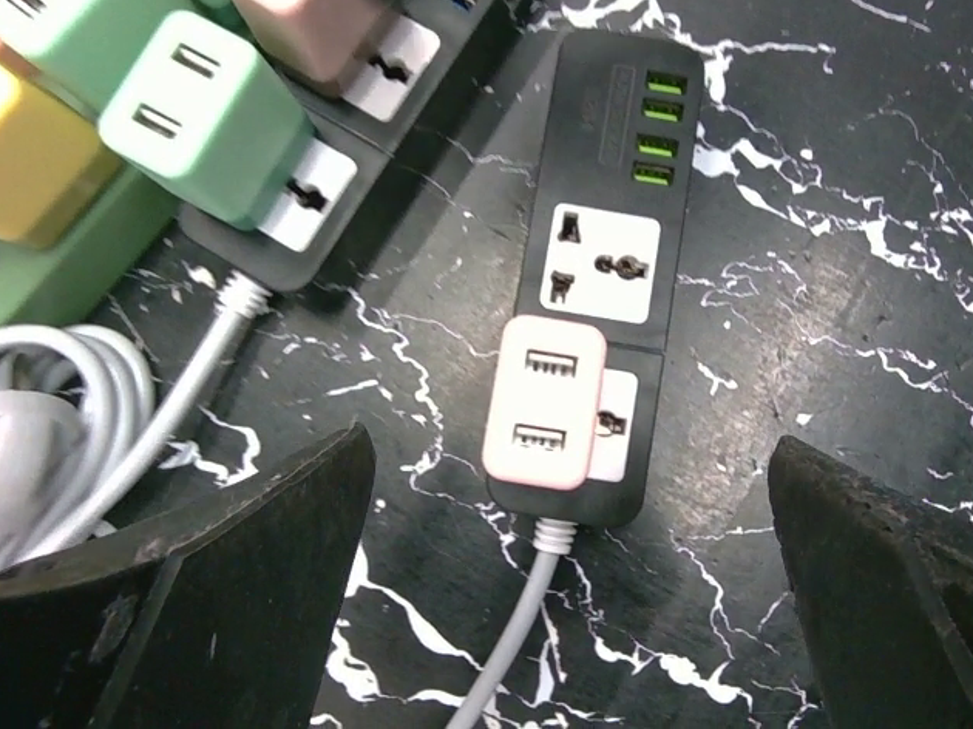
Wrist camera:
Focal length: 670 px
If you average the pixel positions of the green power strip and the free white outlet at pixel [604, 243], is the result to the left or right of the green power strip?
right
Seen from behind a backlit sign showing this photo, does the free white outlet appear to the left or right of the green power strip?
left
